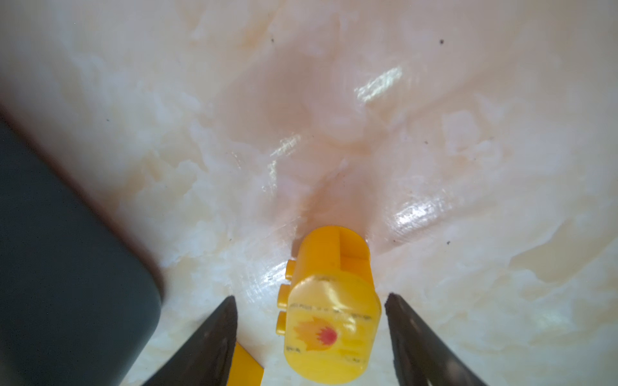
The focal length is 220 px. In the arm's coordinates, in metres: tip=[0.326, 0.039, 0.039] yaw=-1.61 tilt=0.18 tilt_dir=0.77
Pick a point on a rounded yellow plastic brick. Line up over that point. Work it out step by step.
Rounded yellow plastic brick: pixel (331, 317)
Going straight down, the gripper lands at: (309, 308)
Offset right in the image ≈ 0.010 m
Offset up in the image ≈ 0.002 m
Image right, in the arm's axes = (cos(yaw), sin(yaw)) = (cos(-1.61), sin(-1.61)) = (-0.039, -0.999)
Image up, in the arm's axes = (-sin(yaw), cos(yaw)) = (0.999, -0.039)
Move = offset right × image right + offset up × image up = 0.010 × (-0.039, -0.999) + 0.002 × (0.999, -0.039) = (0.002, -0.010) m
New position = tip + move = (0.326, 0.039) + (0.002, -0.010) = (0.328, 0.029) m
Length of the move = √(0.002² + (-0.010)²) = 0.010 m
Lined up before the move (within 0.02 m)? 0.010 < 0.02, so yes
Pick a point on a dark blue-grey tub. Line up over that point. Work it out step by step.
Dark blue-grey tub: pixel (67, 267)
Going straight down, the gripper lands at: (309, 308)
Offset right in the image ≈ -0.104 m
Offset up in the image ≈ 0.017 m
Image right, in the arm's axes = (cos(yaw), sin(yaw)) = (cos(-1.61), sin(-1.61)) = (-0.039, -0.999)
Image up, in the arm's axes = (-sin(yaw), cos(yaw)) = (0.999, -0.039)
Move = offset right × image right + offset up × image up = -0.104 × (-0.039, -0.999) + 0.017 × (0.999, -0.039) = (0.021, 0.103) m
New position = tip + move = (0.326, 0.039) + (0.021, 0.103) = (0.347, 0.142) m
Length of the move = √(0.021² + 0.103²) = 0.105 m
Lined up before the move (within 0.02 m)? 0.105 ≥ 0.02, so no
